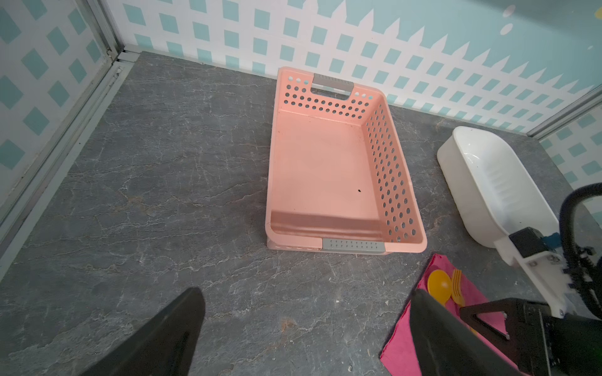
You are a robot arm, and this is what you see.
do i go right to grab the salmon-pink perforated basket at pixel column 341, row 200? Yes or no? yes
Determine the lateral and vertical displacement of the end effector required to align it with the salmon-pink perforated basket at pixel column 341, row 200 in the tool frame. Shift 69 millimetres right and 105 millimetres down.
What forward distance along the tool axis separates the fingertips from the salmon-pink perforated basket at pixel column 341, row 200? Around 253 millimetres to go.
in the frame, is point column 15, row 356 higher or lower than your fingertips In the frame, point column 15, row 356 appears lower than the fingertips.
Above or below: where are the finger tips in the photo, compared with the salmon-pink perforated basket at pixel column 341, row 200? In the photo, the finger tips are below the salmon-pink perforated basket at pixel column 341, row 200.
